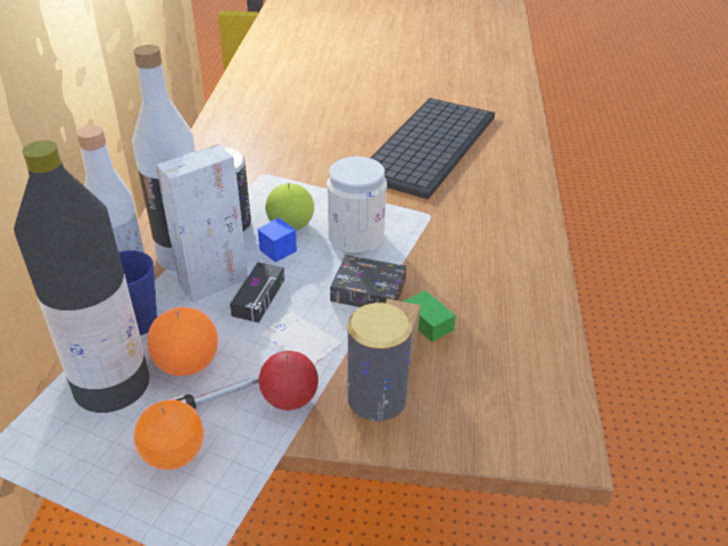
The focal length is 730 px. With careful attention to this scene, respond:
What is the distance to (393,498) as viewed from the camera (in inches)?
57.82

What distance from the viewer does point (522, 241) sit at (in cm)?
106.0

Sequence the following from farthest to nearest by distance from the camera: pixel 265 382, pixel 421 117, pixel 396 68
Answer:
pixel 396 68, pixel 421 117, pixel 265 382

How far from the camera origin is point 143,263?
2.913 ft

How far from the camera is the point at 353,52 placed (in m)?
1.572

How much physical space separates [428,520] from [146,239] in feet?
2.590

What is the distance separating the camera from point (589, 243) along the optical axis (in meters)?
2.129

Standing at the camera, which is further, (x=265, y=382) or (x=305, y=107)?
(x=305, y=107)

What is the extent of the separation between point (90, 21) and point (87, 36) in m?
0.038

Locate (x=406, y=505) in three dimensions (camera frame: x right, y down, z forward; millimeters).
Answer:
(84, 462, 1457)

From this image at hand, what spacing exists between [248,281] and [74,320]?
0.272 m

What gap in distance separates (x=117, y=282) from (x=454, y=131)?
72.5cm

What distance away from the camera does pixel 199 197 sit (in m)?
0.865

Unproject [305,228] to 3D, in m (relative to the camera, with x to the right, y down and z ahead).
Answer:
(-0.087, -0.066, 1.079)

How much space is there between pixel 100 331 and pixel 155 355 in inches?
3.60

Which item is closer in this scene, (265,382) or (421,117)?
(265,382)

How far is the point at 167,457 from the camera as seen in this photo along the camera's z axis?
713mm

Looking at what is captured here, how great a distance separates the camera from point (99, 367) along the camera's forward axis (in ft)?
2.496

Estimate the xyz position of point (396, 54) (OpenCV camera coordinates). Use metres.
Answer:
(0.069, -0.468, 1.568)

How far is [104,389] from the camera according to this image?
78.2 cm

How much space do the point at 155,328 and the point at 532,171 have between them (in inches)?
26.89

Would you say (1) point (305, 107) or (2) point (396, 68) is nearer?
(1) point (305, 107)

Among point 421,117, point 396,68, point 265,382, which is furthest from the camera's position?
point 396,68
